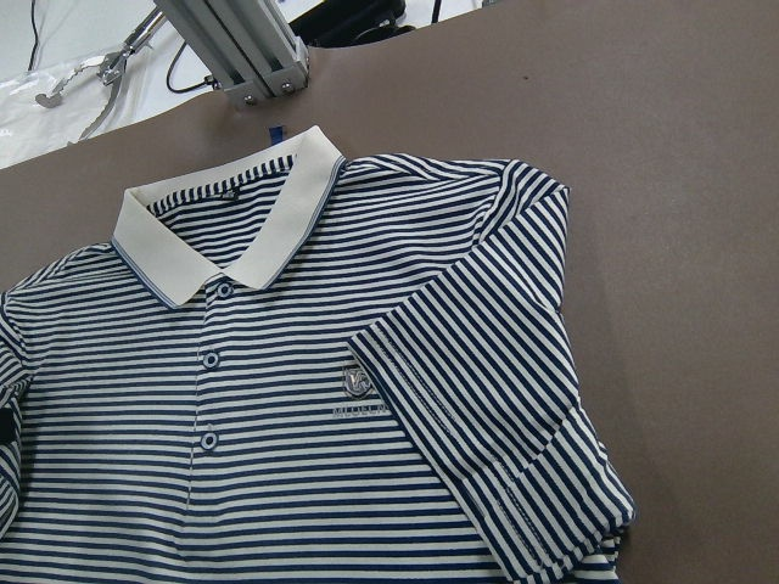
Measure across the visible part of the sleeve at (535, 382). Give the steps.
Physical size ≈ 15.7 cm
Edges: (454, 264), (630, 520)
Size in pixels = √((630 - 454)² + (520 - 264)²) = 311 px
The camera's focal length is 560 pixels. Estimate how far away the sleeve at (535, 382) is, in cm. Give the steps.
Distance from the camera = focal length × physical size / size in pixels = 560 × 15.7 / 311 = 28.3 cm
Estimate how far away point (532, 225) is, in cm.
32.0
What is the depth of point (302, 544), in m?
0.299
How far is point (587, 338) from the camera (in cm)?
30.2
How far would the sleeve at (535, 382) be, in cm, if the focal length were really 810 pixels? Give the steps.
Distance from the camera = focal length × physical size / size in pixels = 810 × 15.7 / 311 = 40.9 cm
